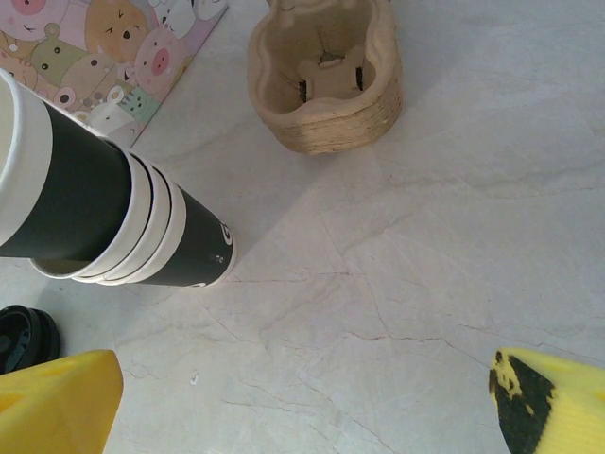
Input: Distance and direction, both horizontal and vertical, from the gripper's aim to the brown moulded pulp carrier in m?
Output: Right 0.019 m; up 0.063 m
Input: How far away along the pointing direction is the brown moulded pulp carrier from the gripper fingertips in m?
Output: 0.263 m
